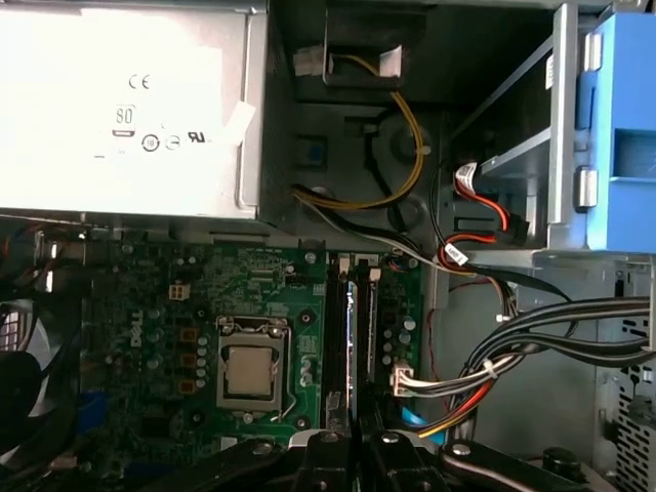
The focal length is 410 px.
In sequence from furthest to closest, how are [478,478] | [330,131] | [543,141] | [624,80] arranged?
[330,131] > [543,141] > [624,80] > [478,478]

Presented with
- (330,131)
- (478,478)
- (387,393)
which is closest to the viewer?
(478,478)

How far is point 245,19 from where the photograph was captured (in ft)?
0.49

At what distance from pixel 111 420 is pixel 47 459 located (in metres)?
0.07

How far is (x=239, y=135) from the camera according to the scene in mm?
148

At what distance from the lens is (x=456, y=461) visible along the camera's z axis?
0.10 m

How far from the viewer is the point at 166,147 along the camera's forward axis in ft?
0.49

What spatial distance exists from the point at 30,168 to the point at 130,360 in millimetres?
180

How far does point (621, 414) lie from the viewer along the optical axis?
11.40 inches

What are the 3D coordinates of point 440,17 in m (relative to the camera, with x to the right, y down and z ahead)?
(0.044, -0.091, 0.156)

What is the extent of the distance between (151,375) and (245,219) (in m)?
0.20

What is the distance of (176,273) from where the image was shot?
0.29 m

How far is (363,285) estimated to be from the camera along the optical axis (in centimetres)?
27.4

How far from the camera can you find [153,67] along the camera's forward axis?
0.488 ft

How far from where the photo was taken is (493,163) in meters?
0.21

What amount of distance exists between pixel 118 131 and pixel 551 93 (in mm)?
159

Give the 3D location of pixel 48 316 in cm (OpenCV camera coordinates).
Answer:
(-15.2, 3.5, 22.0)

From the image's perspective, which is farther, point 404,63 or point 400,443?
point 404,63

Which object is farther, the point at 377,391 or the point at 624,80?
the point at 377,391

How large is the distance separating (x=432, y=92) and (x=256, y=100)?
6.00 inches

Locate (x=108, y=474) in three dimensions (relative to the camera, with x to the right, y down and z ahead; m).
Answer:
(-0.154, 0.157, 0.283)

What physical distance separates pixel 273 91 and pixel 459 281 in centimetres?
20.1

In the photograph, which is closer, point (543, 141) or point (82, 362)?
point (543, 141)
